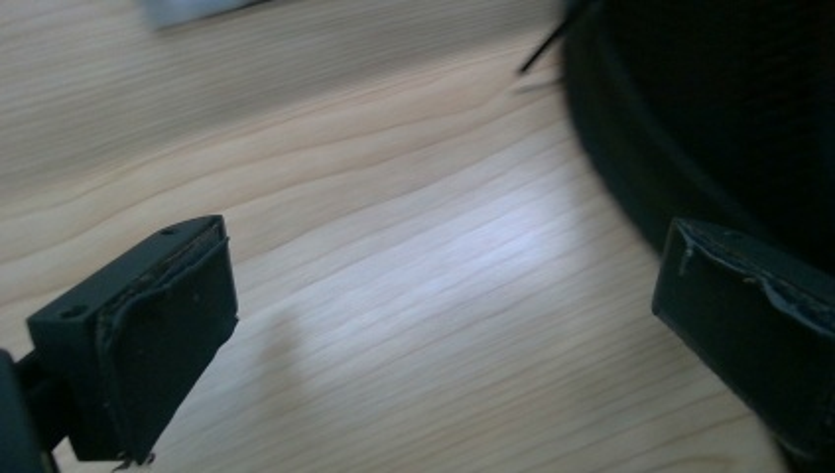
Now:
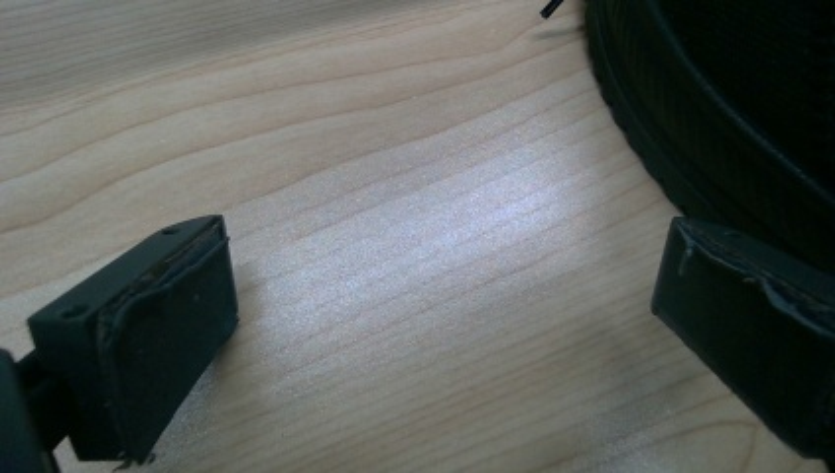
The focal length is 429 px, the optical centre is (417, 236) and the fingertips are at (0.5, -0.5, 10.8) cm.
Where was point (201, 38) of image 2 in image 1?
[216, 112]
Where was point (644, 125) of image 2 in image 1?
[618, 170]
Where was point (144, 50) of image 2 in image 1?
[167, 125]
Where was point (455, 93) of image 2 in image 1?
[441, 149]
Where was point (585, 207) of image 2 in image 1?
[559, 253]
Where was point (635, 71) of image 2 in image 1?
[605, 123]
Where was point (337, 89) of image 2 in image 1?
[334, 151]
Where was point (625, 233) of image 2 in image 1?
[599, 275]
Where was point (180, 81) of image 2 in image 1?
[197, 152]
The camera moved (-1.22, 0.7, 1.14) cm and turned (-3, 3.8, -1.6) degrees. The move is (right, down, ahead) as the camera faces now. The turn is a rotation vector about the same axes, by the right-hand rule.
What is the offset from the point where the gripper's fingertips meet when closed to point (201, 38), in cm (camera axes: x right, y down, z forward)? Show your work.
Match in image 1: (216, 112)
Lens distortion: small
Corrected for the turn = (216, 112) rotated by (3, -3.8, 1.6) degrees = (180, 76)
Parallax in y = 76 - 38 = 38 px
Pixels from centre = 76 - 236 = -160 px
Depth = (focal length * move down - pixels from centre * move ahead) / parallax = (429 * 0.7 - (-160) * 1.14) / 38 = (300.3 - (-182.4)) / 38 = 482.7 / 38 = 12.7 cm
Right of the camera = (x - centre x) * depth / focal length = (201 - 417) * 12.7 / 429 = -6.4 cm
Down from the camera = (y - centre y) * depth / focal length = (38 - 236) * 12.7 / 429 = -5.9 cm
From the fingertips = (right, down, depth) - fingertips = (-6.4, -5.9, 12.7) - (0.5, -0.5, 10.8) = (-6.9, -5.4, 1.9) cm
Between the fingers? no
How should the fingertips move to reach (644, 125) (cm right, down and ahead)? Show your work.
Match in image 1: (618, 170)
Lens distortion: small
Corrected for the turn = (618, 170) rotated by (3, -3.8, 1.6) degrees = (588, 154)
Parallax in x = 588 - 644 = -56 px
Pixels from centre = 588 - 417 = 171 px
Depth = (focal length * move right - pixels from centre * move ahead) / parallax = (429 * (-1.22) - 171 * 1.14) / (-56) = (-523.38 - 194.94) / (-56) = -718.32 / (-56) = 12.8 cm
Right of the camera = (x - centre x) * depth / focal length = (644 - 417) * 12.8 / 429 = 6.8 cm
Down from the camera = (y - centre y) * depth / focal length = (125 - 236) * 12.8 / 429 = -3.3 cm
From the fingertips = (right, down, depth) - fingertips = (6.8, -3.3, 12.8) - (0.5, -0.5, 10.8) = (6.3, -2.8, 2.0) cm
Between the fingers? no
